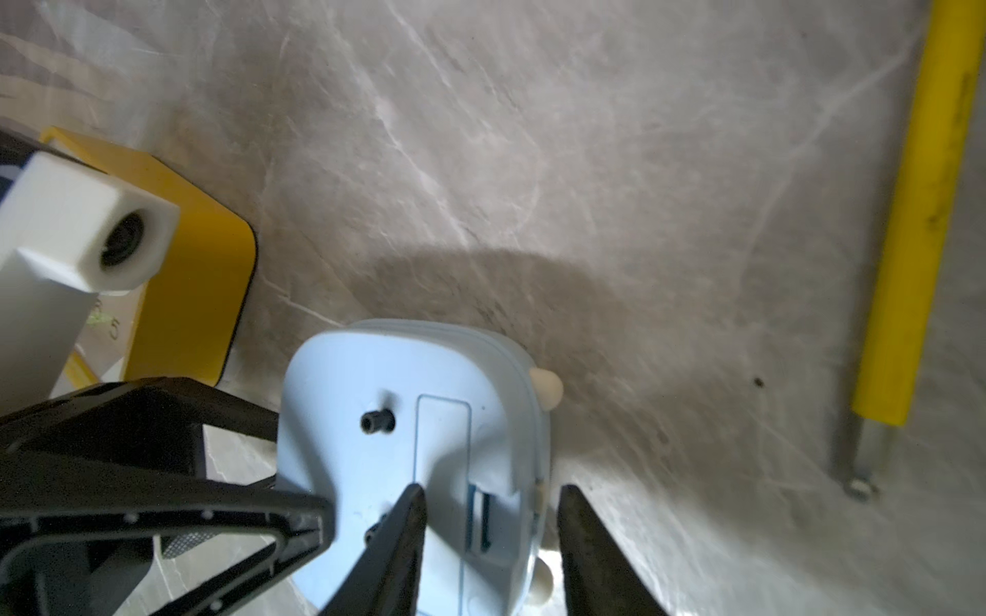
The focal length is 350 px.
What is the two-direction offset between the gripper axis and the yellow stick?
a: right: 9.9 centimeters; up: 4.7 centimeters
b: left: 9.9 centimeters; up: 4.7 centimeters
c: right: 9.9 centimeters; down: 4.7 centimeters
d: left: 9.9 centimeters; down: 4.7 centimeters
a
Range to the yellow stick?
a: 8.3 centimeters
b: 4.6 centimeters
a
